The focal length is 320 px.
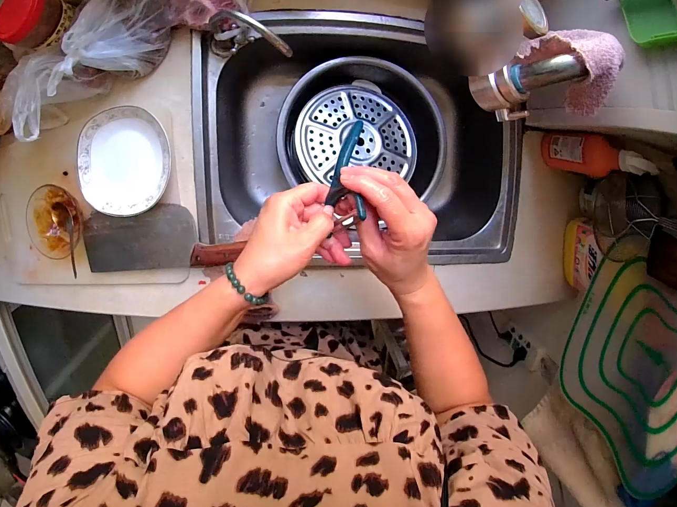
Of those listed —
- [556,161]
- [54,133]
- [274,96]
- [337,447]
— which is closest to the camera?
[337,447]

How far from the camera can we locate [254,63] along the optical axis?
51.6 cm

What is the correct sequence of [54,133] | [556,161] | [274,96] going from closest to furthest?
[54,133] → [556,161] → [274,96]

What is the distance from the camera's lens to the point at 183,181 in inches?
16.63

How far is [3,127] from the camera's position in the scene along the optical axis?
0.929ft

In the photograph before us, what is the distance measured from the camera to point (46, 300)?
438 millimetres

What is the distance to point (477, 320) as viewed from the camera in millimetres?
1135

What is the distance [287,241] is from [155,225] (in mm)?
262

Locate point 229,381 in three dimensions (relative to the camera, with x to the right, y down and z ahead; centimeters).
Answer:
(-9.0, 11.2, 25.4)

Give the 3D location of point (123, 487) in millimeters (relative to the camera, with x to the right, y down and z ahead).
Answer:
(-129, 158, 134)

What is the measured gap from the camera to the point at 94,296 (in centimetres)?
45.5

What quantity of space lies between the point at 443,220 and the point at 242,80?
474 mm

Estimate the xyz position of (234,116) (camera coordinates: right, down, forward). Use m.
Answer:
(-0.178, -0.249, 0.525)

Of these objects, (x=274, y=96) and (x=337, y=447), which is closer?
(x=337, y=447)

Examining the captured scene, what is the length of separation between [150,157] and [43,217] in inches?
9.30

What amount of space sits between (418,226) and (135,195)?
38.3 centimetres

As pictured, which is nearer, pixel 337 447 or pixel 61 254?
pixel 337 447

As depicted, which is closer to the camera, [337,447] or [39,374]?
[337,447]

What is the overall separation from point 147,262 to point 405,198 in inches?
15.44

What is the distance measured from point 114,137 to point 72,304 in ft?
1.109

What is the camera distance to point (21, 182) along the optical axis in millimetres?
361

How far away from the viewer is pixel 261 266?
27.5 cm

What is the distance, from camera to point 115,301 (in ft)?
1.523
